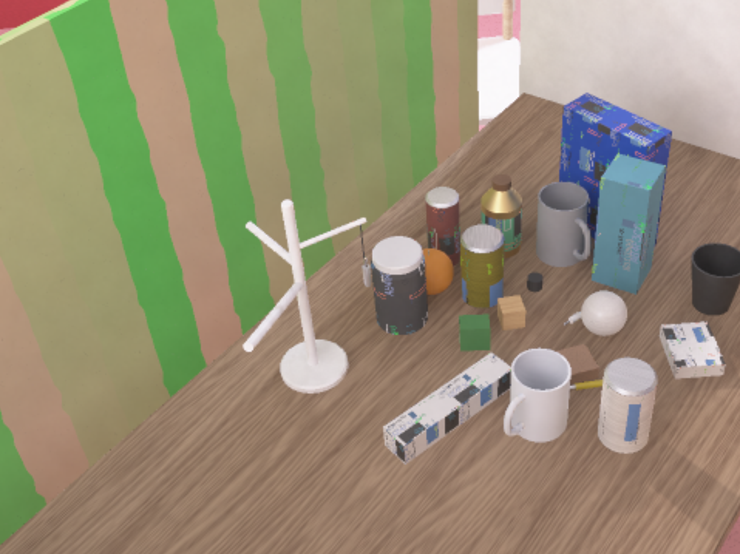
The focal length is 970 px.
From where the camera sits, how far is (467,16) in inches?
76.10

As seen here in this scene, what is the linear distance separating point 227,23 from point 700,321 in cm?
82.9

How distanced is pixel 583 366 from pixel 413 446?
0.277 meters

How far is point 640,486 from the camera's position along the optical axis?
4.109 ft

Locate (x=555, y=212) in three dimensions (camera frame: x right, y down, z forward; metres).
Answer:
(0.287, -0.101, 1.505)

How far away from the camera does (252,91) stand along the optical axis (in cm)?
151.0

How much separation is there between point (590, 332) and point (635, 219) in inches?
7.12

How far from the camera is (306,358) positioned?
4.752 ft

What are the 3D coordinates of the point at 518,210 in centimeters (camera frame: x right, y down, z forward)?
(23.7, -10.6, 154.9)

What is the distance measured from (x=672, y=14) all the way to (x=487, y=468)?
34.75 inches

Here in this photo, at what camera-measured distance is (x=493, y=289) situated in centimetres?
149.0

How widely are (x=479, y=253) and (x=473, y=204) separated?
0.294 meters

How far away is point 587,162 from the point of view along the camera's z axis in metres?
1.541

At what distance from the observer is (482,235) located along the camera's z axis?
1.460 metres

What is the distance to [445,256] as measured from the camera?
5.000ft

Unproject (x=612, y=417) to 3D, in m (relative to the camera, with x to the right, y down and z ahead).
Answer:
(0.311, 0.180, 1.253)

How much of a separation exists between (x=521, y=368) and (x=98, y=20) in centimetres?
71.5

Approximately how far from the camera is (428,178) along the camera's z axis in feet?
5.856
